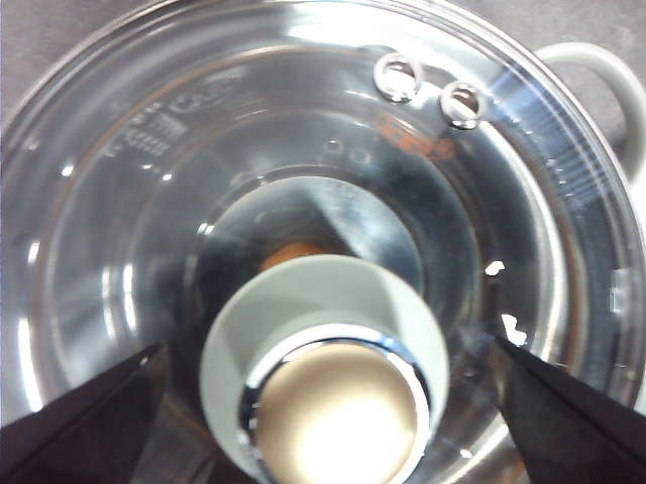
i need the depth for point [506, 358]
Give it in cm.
10.3

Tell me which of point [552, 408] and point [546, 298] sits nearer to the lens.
point [552, 408]

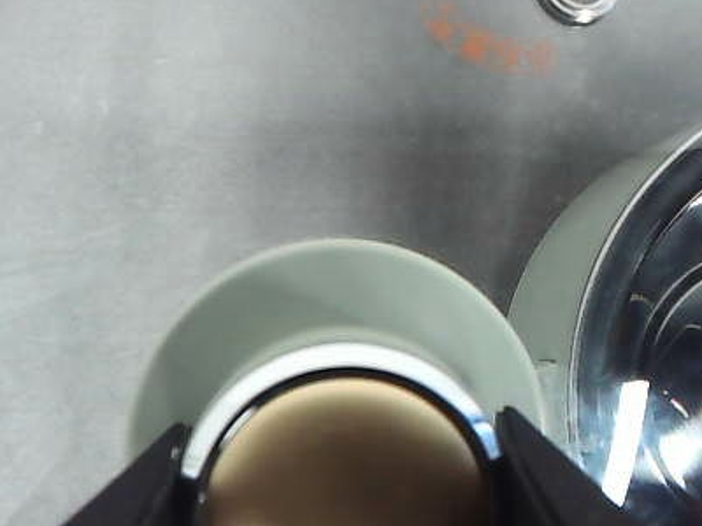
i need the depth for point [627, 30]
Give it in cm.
42.7

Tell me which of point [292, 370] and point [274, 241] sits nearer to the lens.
point [292, 370]

